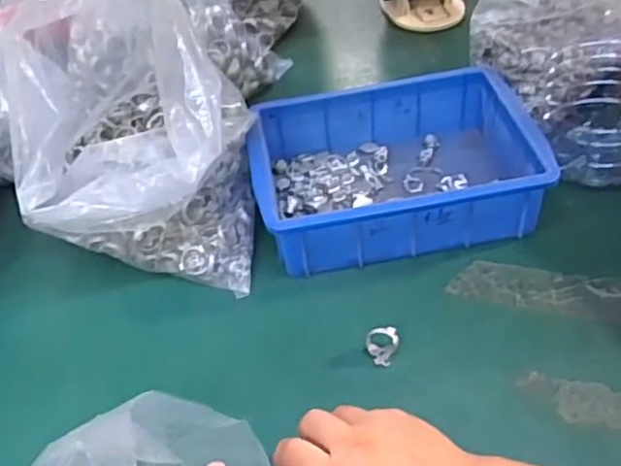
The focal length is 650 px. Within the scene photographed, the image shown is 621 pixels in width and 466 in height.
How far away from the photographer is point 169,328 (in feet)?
1.777

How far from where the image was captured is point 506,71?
63.5 cm

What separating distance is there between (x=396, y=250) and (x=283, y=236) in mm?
98

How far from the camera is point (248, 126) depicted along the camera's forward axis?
0.580 meters

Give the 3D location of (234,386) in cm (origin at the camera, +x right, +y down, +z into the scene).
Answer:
(-5.7, 11.6, 49.2)

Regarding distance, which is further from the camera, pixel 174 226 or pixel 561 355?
pixel 174 226

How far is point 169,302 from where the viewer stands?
1.843 feet

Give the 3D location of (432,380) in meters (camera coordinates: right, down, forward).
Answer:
(0.091, 0.110, 0.488)

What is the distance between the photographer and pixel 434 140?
65.2 cm

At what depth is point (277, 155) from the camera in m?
0.657

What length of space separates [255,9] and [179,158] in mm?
401

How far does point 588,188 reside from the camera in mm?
596

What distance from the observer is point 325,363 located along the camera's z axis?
493 millimetres

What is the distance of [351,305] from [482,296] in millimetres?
106

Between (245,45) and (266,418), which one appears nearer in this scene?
(266,418)

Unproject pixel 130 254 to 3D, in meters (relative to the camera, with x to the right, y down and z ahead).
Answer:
(-0.155, 0.019, 0.562)

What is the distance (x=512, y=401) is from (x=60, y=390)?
0.342 metres

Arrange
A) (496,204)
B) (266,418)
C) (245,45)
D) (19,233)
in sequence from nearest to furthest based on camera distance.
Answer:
(266,418) → (496,204) → (19,233) → (245,45)

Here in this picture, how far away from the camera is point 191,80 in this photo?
0.486 m

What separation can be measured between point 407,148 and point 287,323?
0.237 metres

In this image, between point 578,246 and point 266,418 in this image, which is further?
point 578,246

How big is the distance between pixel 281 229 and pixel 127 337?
0.517 feet

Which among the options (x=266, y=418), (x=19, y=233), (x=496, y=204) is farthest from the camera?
(x=19, y=233)
